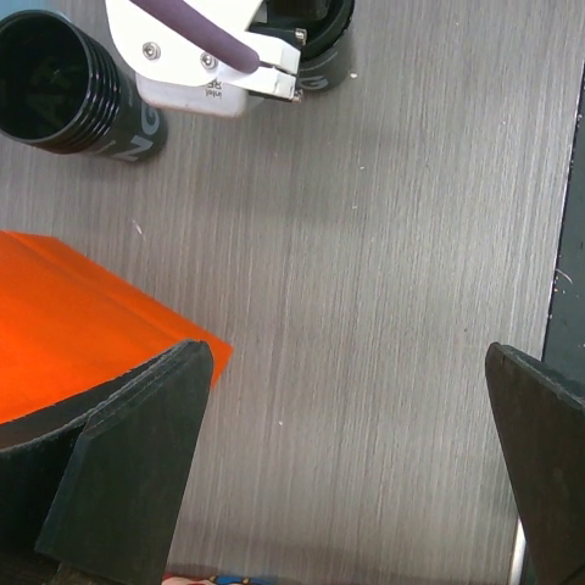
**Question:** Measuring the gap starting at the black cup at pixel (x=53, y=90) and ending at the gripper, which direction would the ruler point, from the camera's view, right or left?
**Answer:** Right

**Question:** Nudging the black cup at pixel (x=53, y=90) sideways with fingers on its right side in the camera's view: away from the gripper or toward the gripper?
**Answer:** Away from the gripper

